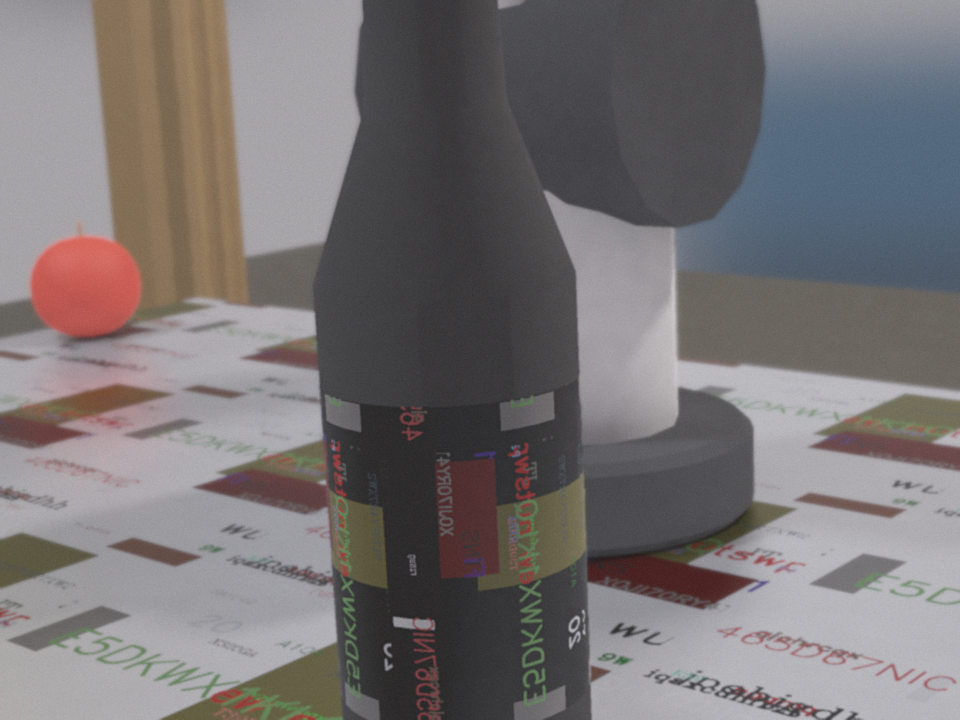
<question>Compute the depth of the spot at pixel (490, 271) in camera coordinates. [m] Reply in plain English.</question>
<answer>Close to 0.352 m.</answer>
<question>Compute the depth of the spot at pixel (447, 680) in camera coordinates. [m] Reply in plain English.</question>
<answer>Close to 0.368 m.</answer>
<question>Compute the depth of the spot at pixel (716, 301) in camera coordinates. [m] Reply in plain English.</question>
<answer>Close to 5.408 m.</answer>
<question>Compute the depth of the spot at pixel (274, 338) in camera coordinates. [m] Reply in plain English.</question>
<answer>Close to 1.034 m.</answer>
<question>Compute the depth of the spot at pixel (594, 442) in camera coordinates. [m] Reply in plain English.</question>
<answer>Close to 0.621 m.</answer>
